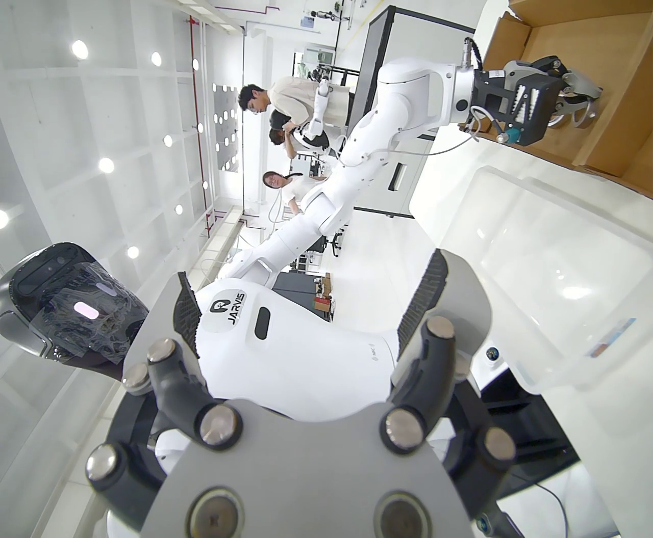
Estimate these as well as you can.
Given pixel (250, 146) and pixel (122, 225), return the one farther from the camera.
Pixel (250, 146)

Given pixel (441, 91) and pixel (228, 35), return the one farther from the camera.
Pixel (228, 35)

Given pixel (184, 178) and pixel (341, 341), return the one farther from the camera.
Pixel (184, 178)

